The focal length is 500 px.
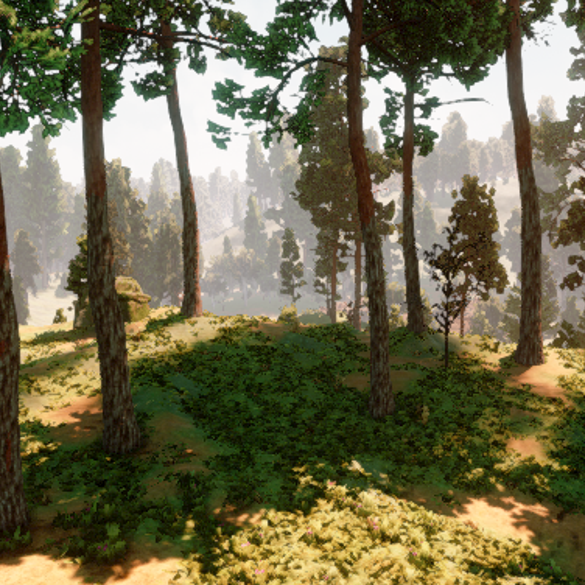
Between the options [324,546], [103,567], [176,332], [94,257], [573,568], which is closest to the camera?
[103,567]

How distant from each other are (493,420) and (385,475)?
578cm

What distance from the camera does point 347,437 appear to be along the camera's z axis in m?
18.0

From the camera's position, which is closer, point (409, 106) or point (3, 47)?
point (3, 47)

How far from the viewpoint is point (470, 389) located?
69.0 feet

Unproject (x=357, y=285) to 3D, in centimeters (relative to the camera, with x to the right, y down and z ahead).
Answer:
(951, -115, 6994)

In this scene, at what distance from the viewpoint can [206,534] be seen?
11.6 metres

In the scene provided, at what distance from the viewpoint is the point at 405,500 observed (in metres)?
15.1

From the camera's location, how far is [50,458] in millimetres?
15796

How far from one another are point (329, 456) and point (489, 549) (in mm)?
5261

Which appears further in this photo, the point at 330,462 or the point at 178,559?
the point at 330,462

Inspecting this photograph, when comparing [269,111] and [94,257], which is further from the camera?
[269,111]

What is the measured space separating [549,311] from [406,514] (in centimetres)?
6805

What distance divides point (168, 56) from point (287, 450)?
63.3ft

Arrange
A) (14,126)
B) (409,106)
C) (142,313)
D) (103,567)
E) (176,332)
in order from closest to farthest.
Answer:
(14,126), (103,567), (176,332), (409,106), (142,313)

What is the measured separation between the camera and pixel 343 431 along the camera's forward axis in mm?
18399

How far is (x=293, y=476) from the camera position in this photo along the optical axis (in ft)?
47.8

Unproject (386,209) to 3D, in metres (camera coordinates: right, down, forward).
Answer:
(13.06, -11.40, 65.84)

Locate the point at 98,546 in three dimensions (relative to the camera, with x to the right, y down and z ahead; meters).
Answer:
(-3.65, 4.87, 10.53)

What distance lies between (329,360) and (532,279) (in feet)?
37.9

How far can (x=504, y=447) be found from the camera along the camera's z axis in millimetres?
17450

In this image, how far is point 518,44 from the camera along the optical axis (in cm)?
2386

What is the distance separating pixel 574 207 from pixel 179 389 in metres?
46.6
